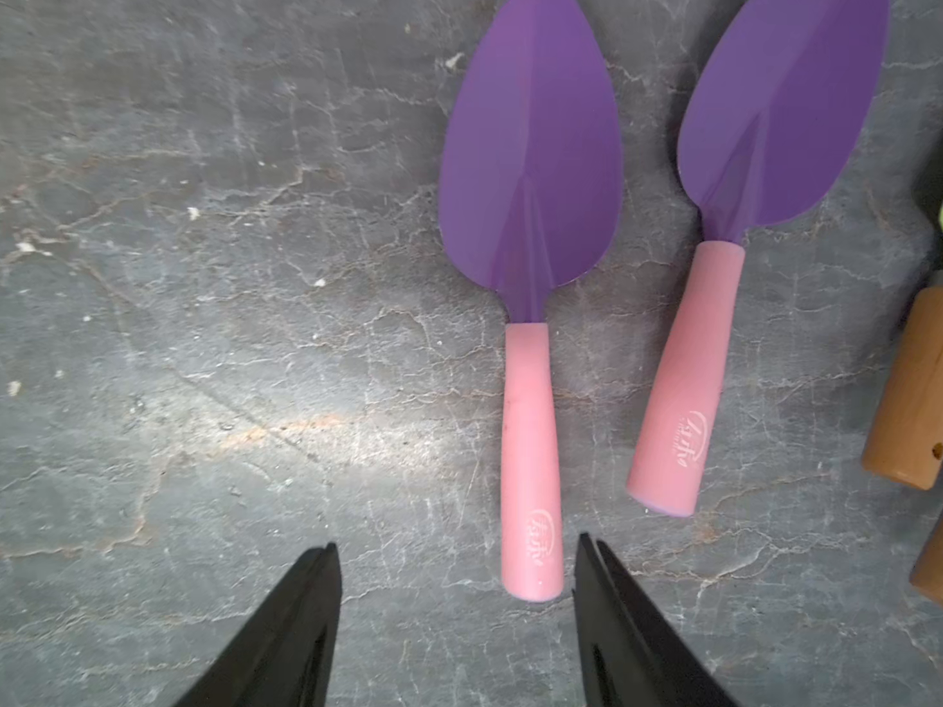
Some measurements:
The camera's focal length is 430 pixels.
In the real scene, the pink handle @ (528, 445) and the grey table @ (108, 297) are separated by 17.6 centimeters, point to point.
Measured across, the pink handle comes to 2.2 centimeters.
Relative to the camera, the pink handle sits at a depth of 17.0 centimeters.
